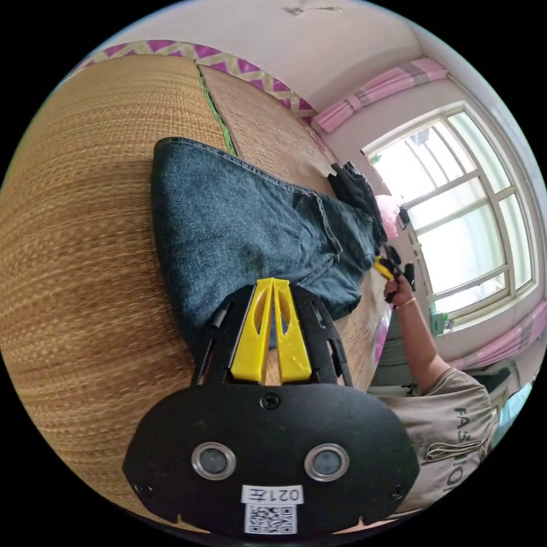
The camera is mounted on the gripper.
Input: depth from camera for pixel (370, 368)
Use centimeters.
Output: Roughly 48.3 cm.
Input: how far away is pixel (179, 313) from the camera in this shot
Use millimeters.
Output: 135 mm from the camera.
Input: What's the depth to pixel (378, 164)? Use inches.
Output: 62.6 in or so.
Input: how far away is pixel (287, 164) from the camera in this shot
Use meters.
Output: Close to 0.469 m.
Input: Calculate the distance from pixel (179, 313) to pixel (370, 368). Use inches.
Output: Around 25.4 in.
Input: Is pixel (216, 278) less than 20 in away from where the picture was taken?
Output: yes
